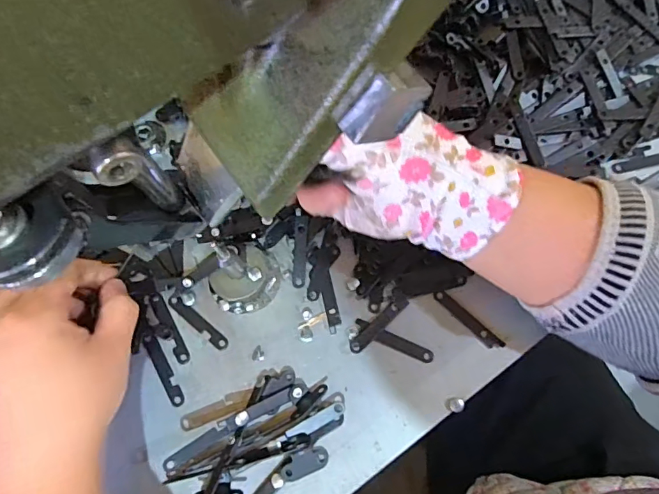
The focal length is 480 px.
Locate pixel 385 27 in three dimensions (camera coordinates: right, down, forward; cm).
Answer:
(1.3, -5.1, 11.1)

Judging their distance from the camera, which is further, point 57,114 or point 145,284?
point 145,284

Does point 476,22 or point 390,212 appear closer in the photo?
point 390,212

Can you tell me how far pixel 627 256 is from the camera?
236 millimetres

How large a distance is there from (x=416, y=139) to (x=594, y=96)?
7.78 inches

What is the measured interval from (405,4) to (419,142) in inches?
5.03

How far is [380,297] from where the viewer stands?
31.7 cm

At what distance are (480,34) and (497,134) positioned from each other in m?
0.08

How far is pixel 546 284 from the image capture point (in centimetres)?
26.3

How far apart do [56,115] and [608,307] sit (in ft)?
0.84

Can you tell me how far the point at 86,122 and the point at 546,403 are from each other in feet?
1.48

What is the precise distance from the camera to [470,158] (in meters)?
0.24

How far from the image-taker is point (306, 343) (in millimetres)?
311

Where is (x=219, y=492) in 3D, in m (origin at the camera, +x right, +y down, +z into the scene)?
(-0.066, 0.146, 0.284)

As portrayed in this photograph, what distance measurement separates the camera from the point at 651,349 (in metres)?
0.26

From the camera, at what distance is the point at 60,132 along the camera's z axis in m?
0.09

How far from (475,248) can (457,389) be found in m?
0.10

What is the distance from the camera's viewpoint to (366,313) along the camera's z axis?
0.32m

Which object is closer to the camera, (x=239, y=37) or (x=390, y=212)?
(x=239, y=37)

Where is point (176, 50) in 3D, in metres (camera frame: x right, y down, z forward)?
(-0.028, -0.035, 0.086)

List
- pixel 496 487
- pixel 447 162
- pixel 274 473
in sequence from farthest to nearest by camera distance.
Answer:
pixel 496 487
pixel 274 473
pixel 447 162

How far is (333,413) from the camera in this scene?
29.8 centimetres

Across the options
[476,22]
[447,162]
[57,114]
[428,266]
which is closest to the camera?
[57,114]
